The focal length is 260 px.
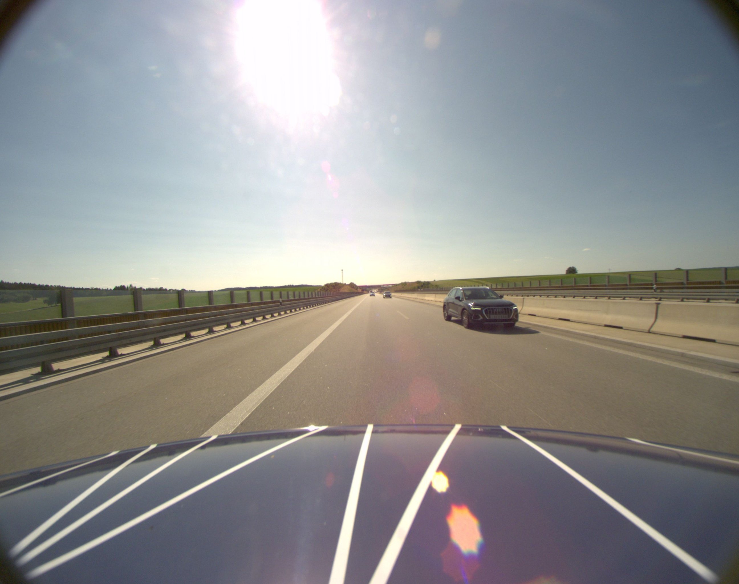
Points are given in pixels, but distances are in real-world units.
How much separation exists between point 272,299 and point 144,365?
14.5 m

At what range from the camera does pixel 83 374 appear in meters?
5.58

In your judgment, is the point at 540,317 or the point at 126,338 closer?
the point at 126,338

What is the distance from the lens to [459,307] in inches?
513

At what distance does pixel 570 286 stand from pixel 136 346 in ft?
119

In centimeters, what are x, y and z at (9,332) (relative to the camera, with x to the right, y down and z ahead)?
(-768, 81, 552)

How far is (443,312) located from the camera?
13.3 metres

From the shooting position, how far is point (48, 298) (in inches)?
253

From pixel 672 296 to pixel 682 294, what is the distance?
0.69 metres

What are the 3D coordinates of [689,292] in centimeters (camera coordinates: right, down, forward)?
(2105, -16, 1714)

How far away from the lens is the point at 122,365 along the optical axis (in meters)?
6.26

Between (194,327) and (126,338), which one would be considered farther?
(194,327)

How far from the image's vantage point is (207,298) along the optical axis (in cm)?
1256

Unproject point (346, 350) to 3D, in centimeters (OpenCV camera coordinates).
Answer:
(-71, 159, 751)

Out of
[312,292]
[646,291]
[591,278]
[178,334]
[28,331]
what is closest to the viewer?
[28,331]

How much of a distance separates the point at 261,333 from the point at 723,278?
27.6 metres

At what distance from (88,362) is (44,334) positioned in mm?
1060

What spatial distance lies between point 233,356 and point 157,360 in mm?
1937

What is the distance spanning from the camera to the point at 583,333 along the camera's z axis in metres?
8.20

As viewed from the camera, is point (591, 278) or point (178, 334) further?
point (591, 278)

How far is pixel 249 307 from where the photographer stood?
16333 mm

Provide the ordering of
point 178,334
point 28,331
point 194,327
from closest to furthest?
point 28,331 < point 178,334 < point 194,327

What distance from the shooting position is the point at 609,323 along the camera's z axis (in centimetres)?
810
